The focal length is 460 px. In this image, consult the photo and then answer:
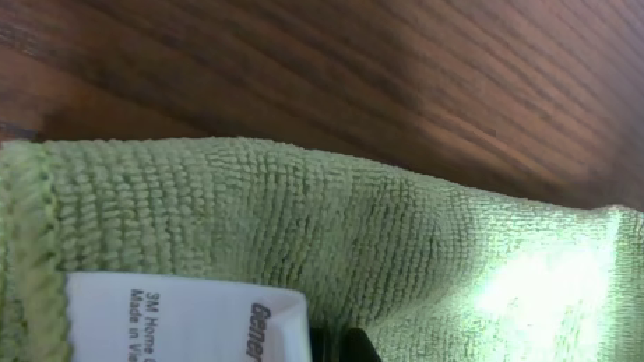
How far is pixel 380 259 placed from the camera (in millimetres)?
106

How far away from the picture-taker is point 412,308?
0.371ft

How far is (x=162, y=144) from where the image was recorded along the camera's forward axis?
79 mm

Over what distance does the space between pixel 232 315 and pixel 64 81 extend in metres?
0.05

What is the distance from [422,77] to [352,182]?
0.117 ft

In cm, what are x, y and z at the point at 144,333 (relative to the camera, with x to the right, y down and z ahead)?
(-2.9, 2.5, 7.4)

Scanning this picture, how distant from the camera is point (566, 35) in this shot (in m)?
0.15

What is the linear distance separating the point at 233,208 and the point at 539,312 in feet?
0.36

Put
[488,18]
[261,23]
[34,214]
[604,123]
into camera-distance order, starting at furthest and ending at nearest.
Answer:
[604,123] → [488,18] → [261,23] → [34,214]

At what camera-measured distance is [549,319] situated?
144 mm

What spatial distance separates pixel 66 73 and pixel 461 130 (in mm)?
94

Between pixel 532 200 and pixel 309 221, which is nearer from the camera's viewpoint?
pixel 309 221

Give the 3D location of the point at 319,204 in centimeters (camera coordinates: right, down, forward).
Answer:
(-0.1, 0.5, 9.6)

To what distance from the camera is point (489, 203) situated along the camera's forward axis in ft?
0.40

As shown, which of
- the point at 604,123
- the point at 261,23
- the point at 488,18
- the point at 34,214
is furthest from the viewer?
the point at 604,123

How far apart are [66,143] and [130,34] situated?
21 millimetres

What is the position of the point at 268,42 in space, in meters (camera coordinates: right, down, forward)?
(-0.010, -0.027, 0.091)

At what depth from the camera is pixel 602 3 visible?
0.16 meters

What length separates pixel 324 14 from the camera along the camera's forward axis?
0.10 meters

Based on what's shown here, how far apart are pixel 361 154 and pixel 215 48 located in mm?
40

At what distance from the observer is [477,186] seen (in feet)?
0.43

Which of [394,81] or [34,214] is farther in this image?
[394,81]

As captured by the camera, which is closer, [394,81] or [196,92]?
[196,92]
